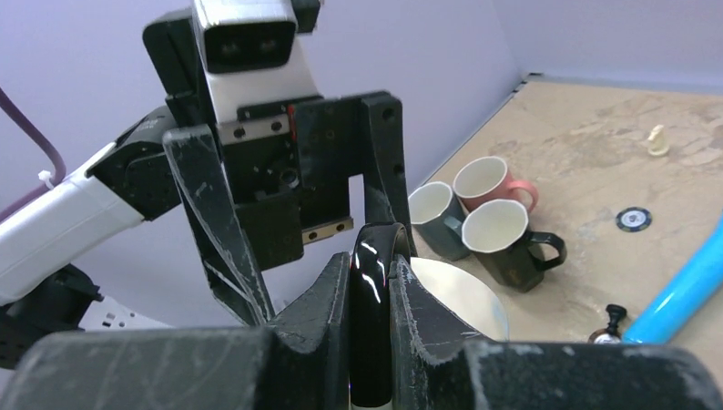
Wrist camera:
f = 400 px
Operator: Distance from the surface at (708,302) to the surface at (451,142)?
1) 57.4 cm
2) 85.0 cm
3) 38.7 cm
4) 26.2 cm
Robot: 1) 57.4 cm
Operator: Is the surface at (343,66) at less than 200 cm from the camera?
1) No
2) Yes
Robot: 2) Yes
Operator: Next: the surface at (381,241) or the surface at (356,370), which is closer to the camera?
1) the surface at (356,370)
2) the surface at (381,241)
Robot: 1) the surface at (356,370)
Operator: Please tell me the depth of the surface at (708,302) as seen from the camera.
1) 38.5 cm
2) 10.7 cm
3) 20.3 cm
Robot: 1) 38.5 cm
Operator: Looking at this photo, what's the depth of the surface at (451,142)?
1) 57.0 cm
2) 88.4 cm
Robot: 2) 88.4 cm
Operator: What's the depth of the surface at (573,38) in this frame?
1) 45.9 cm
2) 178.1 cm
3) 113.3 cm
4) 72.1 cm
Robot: 4) 72.1 cm
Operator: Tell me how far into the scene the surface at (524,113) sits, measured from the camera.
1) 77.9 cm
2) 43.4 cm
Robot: 1) 77.9 cm
